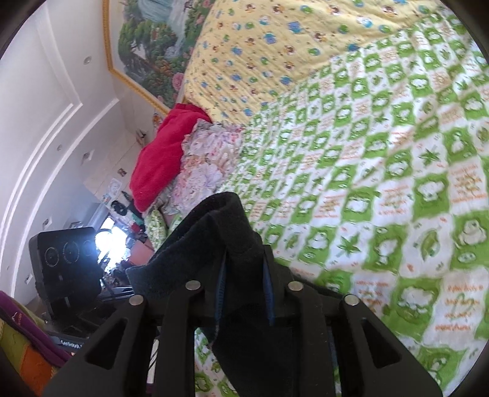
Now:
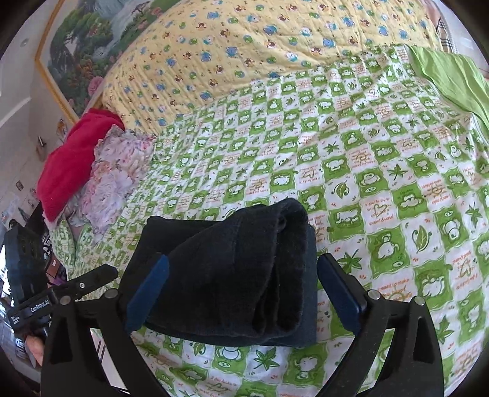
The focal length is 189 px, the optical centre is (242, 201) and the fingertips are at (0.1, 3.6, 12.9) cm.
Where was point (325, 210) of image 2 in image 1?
[396, 275]
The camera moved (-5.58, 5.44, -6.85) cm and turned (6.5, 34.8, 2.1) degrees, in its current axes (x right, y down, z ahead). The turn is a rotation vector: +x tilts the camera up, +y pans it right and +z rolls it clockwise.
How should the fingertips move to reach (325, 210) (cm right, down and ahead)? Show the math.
Same point in image 1: (396, 275)
Lens distortion: too large to triangulate
Depth ≈ 20.5 cm
Right of the camera ≈ 9.7 cm
Down from the camera ≈ 1.1 cm
Offset = (right, down, depth) - fingertips = (9.7, 1.1, 20.5) - (0.1, 3.6, 12.9) = (9.6, -2.5, 7.6) cm
Between the fingers? no
